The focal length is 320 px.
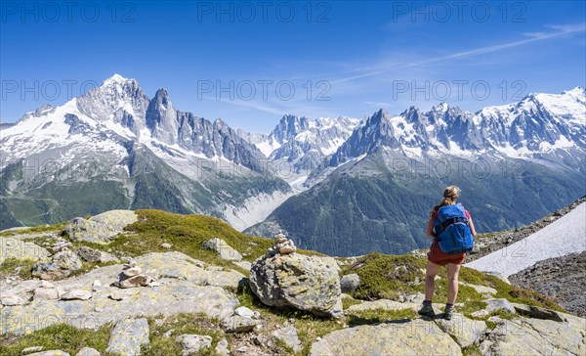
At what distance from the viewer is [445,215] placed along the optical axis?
11.9 meters

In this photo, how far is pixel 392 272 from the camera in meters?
21.9

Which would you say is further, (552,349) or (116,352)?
(552,349)

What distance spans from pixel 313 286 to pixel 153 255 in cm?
1065

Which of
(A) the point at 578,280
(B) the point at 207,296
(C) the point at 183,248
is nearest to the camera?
(B) the point at 207,296

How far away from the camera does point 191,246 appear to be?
2505 cm

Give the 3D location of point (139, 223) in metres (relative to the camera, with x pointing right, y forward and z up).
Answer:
(-12.80, 26.86, -3.78)

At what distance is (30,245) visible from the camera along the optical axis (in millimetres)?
18703

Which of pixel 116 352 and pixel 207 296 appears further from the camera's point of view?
pixel 207 296

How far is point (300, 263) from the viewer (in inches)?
547

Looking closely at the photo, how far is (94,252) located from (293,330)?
42.6 ft

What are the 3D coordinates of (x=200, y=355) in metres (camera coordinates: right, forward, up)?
(-2.76, 9.66, -5.31)

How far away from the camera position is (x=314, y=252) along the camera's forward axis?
3494 centimetres

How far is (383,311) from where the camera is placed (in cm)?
1477

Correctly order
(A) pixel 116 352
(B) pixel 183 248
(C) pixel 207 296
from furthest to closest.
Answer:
(B) pixel 183 248, (C) pixel 207 296, (A) pixel 116 352

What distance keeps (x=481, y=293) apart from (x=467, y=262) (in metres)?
37.7

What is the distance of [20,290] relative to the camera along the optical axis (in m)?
13.0

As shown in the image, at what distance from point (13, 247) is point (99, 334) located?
12413mm

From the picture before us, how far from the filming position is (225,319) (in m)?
11.8

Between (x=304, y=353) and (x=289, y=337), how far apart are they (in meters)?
0.92

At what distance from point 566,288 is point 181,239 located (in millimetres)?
35595

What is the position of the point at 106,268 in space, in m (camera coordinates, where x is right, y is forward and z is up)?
(-9.52, 16.52, -4.62)

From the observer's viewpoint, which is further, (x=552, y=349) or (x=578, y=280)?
(x=578, y=280)
